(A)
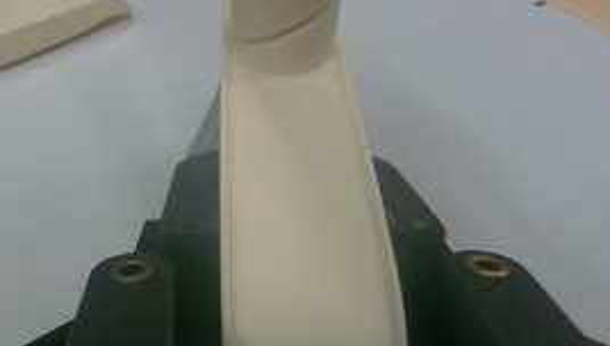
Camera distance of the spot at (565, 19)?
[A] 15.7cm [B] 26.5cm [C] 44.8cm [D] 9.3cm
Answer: [B]
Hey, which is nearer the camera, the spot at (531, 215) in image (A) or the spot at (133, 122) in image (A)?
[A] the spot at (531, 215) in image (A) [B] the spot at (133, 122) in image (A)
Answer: [A]
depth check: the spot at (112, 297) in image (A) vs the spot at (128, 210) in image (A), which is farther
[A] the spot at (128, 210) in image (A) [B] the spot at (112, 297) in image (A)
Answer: [A]
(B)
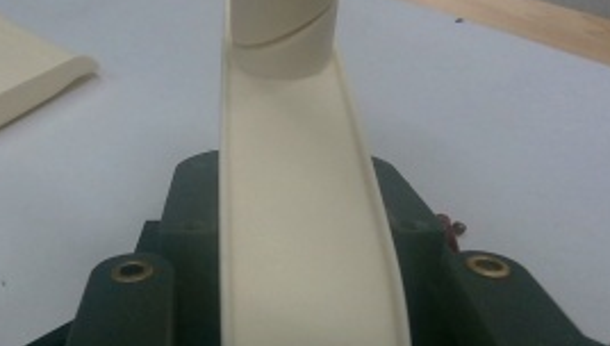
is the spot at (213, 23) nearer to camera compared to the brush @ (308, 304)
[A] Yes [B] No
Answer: [B]
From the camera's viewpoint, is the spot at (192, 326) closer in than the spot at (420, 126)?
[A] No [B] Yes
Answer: [B]
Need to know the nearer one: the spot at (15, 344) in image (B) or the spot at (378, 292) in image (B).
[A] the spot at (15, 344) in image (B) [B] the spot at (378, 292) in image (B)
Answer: [B]
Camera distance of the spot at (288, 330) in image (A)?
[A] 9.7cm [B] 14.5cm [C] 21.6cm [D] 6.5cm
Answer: [D]
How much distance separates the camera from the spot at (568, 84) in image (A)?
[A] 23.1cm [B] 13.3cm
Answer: [A]
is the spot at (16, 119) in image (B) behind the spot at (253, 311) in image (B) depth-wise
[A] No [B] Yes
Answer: [B]
